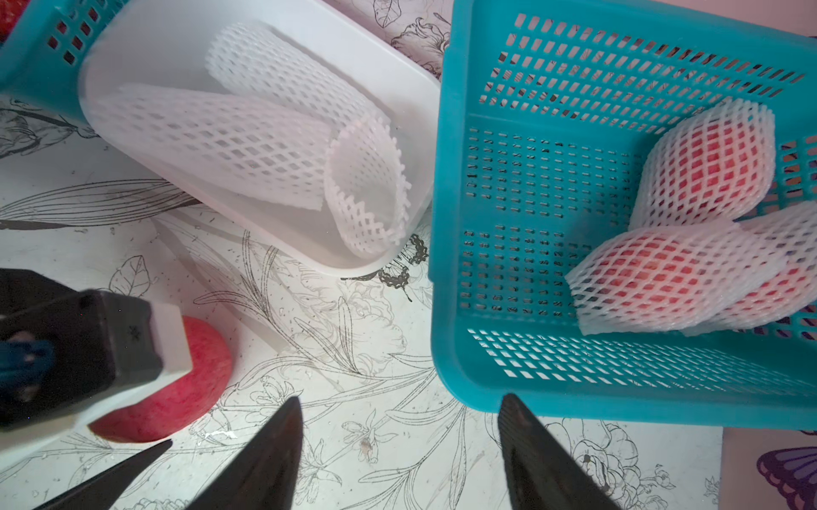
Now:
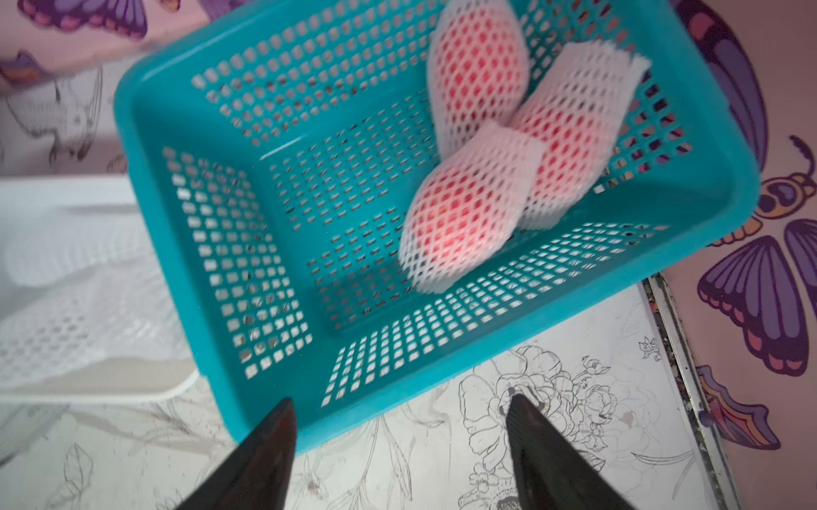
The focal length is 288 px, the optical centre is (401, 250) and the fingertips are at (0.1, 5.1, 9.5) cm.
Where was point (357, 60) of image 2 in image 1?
[601, 93]
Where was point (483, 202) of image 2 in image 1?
[713, 283]
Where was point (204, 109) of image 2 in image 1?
[494, 44]
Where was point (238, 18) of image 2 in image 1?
out of view
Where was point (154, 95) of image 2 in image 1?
[487, 4]
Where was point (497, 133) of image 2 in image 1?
[745, 234]
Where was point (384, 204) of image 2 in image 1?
[554, 225]
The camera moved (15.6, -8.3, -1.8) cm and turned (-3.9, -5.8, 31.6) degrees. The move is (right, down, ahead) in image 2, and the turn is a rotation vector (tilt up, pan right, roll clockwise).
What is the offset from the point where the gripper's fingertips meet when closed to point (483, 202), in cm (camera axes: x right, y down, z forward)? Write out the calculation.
Match in image 1: (713, 283)
Lens distortion: small
Without the rotation = (713, 283) rotated by (3.9, 5.8, -31.6) degrees = (749, 66)
Disparity in x = 749 - 483 = 266 px
Pixels from centre = 749 - 401 = 348 px
Depth = (focal length × move right - pixels from centre × move ahead) / disparity = (288 × 15.6 - 348 × (-1.8)) / 266 = (4492.8 - (-626.4)) / 266 = 5119.2 / 266 = 19.2 cm
Right of the camera ≈ 5.5 cm
Down from the camera ≈ -3.0 cm
Offset = (right, down, depth) - fingertips = (5.5, -3.0, 19.2) - (0.1, 5.1, 9.5) = (5.4, -8.1, 9.7) cm
If I closed now, would that point be between the fingertips? no
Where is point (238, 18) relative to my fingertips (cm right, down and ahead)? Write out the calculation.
Match in image 1: out of view, so can't triangulate
Estimated depth ≈ 19.4 cm
Right of the camera ≈ -11.0 cm
Down from the camera ≈ -14.6 cm
Offset = (right, down, depth) - fingertips = (-11.0, -14.6, 19.4) - (0.1, 5.1, 9.5) = (-11.1, -19.7, 9.9) cm
If I closed now, would that point be between the fingertips? no
